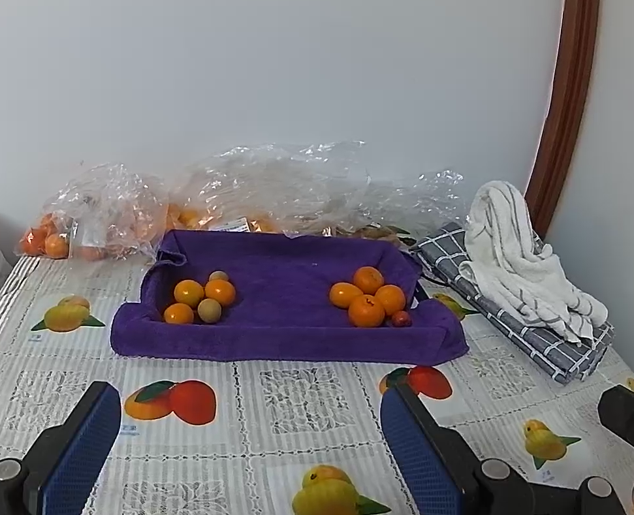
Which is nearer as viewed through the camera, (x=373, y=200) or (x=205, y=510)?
(x=205, y=510)

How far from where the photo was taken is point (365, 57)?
0.577m

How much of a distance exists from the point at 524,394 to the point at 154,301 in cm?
43.4

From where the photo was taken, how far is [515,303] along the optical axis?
1.651 ft

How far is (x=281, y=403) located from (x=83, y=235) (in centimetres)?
35.2

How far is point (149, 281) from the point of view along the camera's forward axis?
42.3 centimetres

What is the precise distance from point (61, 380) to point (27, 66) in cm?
47.7

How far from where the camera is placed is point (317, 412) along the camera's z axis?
35.2 cm

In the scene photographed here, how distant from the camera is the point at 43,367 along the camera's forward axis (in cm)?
32.2

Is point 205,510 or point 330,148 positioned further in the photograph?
point 330,148

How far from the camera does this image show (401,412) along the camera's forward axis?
103 millimetres

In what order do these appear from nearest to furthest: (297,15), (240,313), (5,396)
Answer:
(5,396) < (240,313) < (297,15)

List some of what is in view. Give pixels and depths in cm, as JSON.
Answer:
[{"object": "folded grey checked cloth", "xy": [541, 343], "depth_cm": 45.2}, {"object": "small red fruit", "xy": [401, 318], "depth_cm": 46.5}, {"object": "purple towel", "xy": [290, 331], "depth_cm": 39.0}]

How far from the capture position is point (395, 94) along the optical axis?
24.44 inches

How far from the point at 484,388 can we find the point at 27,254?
632 mm

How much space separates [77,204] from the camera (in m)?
0.479

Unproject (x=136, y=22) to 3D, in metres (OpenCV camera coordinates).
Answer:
(-0.244, -0.347, 0.464)

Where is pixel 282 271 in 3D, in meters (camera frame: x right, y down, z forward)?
(-0.047, 0.019, 0.544)
